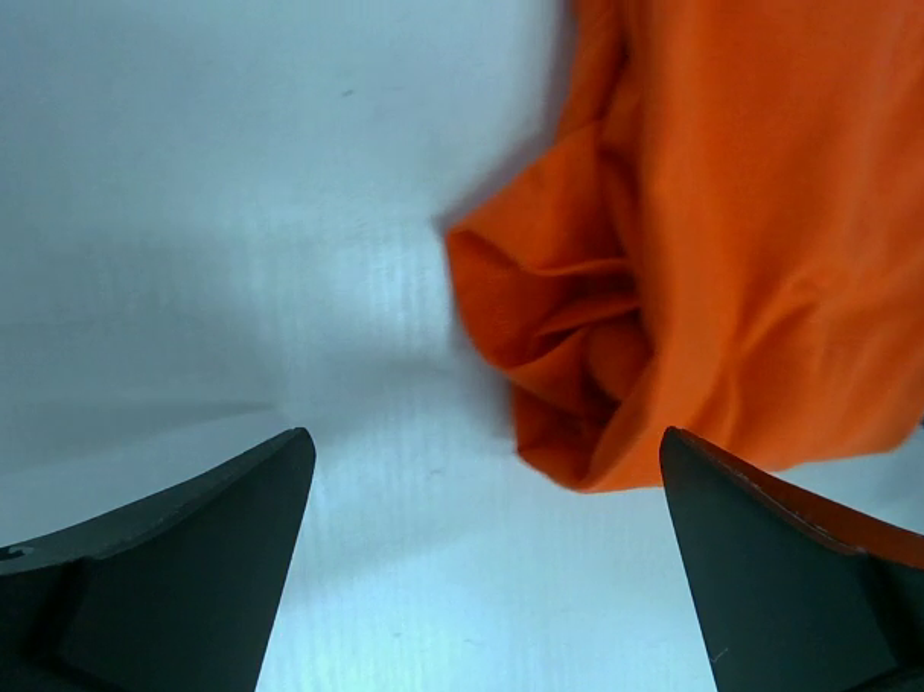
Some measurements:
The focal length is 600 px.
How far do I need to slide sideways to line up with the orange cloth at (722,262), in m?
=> Right: 0.07 m.
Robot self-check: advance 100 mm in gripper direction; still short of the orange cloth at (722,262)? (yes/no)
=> No.
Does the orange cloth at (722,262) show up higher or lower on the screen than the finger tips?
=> Higher.
